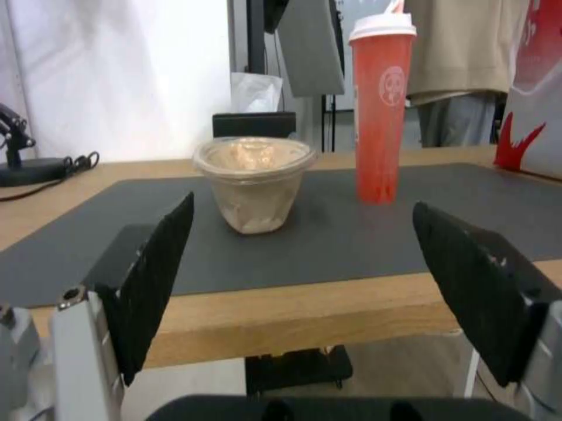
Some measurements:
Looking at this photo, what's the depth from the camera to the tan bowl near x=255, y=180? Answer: 26.6 centimeters
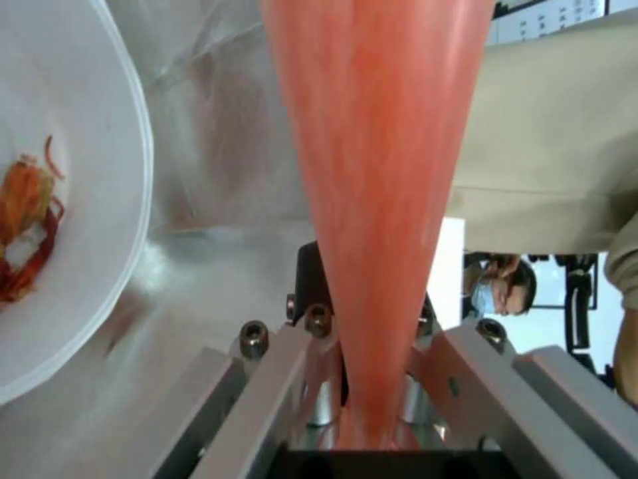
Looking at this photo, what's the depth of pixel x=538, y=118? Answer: 51.5 centimeters
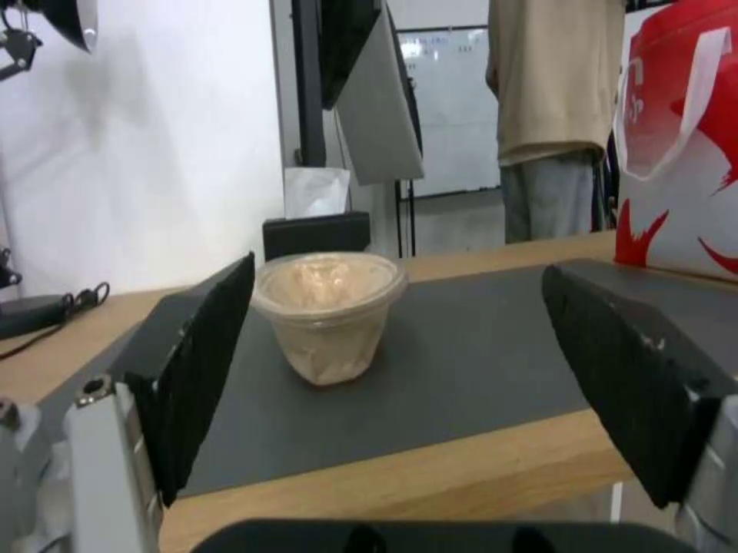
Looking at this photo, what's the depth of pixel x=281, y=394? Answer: 33.1 centimeters
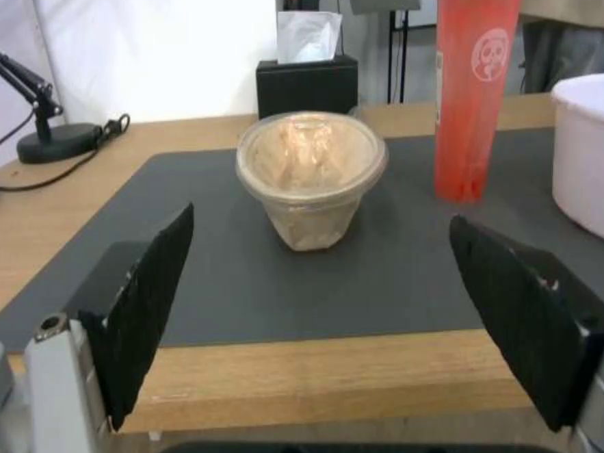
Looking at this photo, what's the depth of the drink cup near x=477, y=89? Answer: 33.6 centimeters
